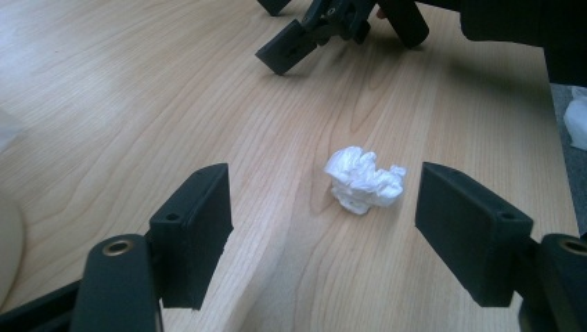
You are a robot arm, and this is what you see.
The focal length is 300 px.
Guess how far the small crumpled white paper ball located at [364, 180] is from the lens.
1. 0.142 m
2. 0.222 m
1

In the real world, how wide is the small crumpled white paper ball located at [364, 180]?
1. 0.060 m
2. 0.038 m
2

